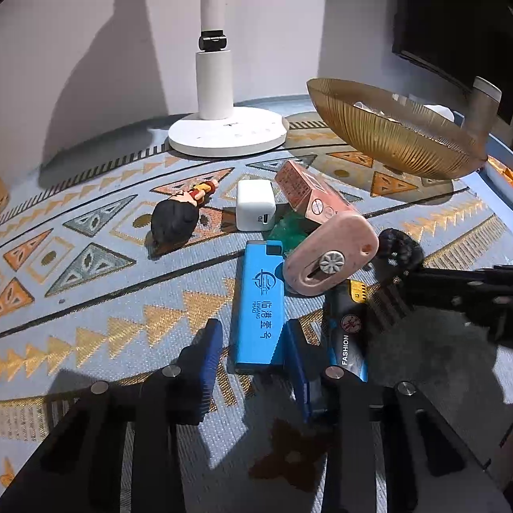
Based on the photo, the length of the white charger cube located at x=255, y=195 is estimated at 4 centimeters.
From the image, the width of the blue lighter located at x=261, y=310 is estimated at 2 centimeters.
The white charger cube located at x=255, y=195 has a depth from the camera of 16 centimeters.
